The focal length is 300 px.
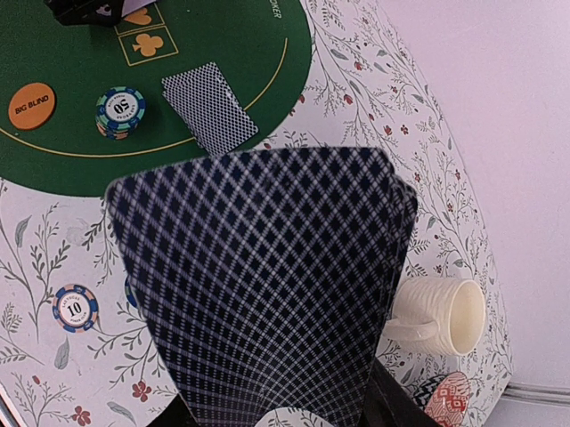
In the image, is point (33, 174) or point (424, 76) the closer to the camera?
point (33, 174)

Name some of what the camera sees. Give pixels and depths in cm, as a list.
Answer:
- cream mug (445, 316): 27.2 cm
- red-patterned dish (450, 396): 33.3 cm

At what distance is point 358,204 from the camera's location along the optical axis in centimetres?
5.7

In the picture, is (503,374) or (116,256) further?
(503,374)

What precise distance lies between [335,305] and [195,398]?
0.040m

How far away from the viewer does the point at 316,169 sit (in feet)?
0.174

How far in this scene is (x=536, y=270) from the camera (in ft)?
1.375

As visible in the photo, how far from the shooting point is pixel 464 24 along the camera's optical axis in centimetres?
38.0

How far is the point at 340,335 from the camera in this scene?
68 millimetres

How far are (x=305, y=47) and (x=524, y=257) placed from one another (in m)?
0.516

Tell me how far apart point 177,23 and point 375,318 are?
348mm

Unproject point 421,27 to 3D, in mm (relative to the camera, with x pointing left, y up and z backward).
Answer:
(-245, 336, -444)

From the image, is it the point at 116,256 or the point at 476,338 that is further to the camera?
the point at 476,338

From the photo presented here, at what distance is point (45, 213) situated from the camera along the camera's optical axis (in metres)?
0.196

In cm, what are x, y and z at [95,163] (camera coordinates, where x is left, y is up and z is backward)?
(16.4, 4.1, -22.2)

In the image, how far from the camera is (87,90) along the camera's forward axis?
0.739 ft

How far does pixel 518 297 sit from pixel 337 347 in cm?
60.9

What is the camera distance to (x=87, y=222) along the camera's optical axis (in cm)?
21.3
